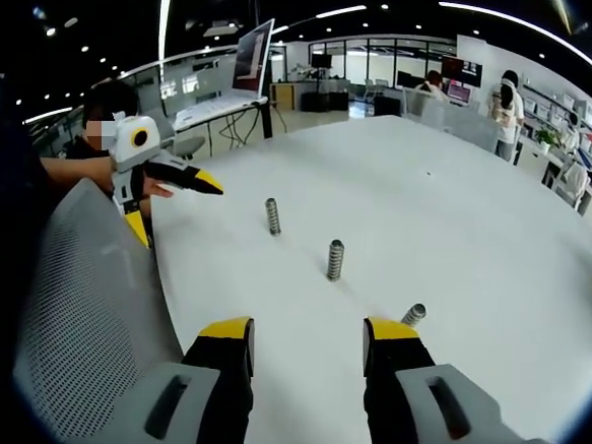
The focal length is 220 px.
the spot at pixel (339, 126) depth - 32.0 inches
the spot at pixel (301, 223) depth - 13.3 inches
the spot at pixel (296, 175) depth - 18.6 inches
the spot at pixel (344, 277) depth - 9.9 inches
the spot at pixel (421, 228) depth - 12.2 inches
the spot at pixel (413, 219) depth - 12.9 inches
